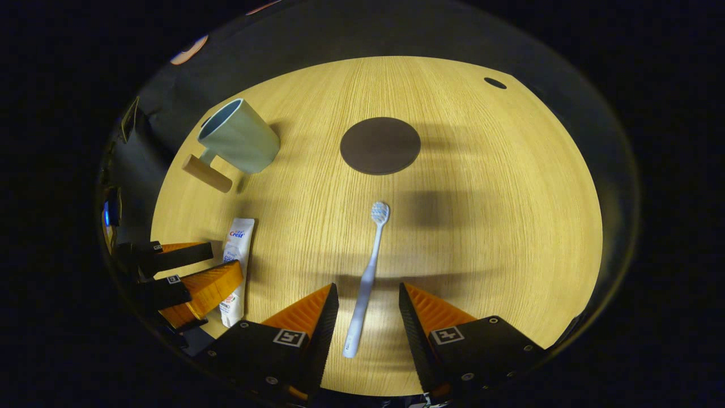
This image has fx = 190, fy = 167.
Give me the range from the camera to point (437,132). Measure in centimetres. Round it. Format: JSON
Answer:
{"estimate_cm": 20}
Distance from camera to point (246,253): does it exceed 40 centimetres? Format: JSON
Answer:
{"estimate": false}
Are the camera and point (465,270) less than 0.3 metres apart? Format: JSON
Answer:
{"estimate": true}
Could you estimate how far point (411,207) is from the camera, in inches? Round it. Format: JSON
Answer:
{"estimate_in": 7}
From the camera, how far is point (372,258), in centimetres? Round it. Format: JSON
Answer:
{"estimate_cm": 15}
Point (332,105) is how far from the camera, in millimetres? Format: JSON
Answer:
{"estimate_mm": 243}
